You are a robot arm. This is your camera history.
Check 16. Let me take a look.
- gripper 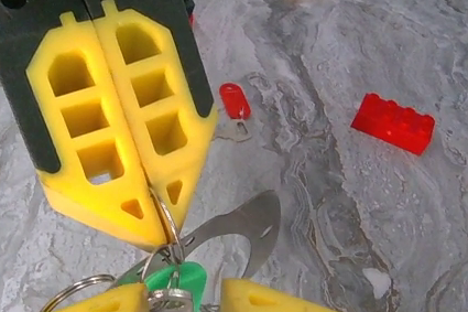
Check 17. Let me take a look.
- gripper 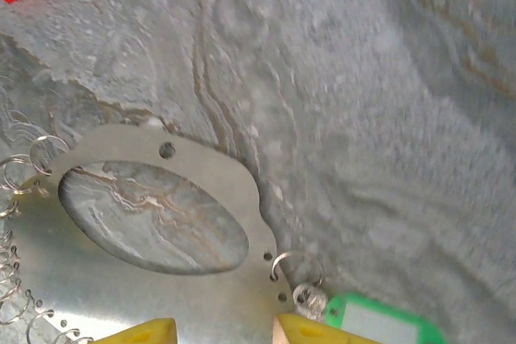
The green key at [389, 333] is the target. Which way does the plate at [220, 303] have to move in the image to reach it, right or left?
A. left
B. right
B. right
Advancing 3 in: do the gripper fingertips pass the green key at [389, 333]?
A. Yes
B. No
A. Yes
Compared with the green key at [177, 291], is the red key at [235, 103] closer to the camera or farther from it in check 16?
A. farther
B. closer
A. farther
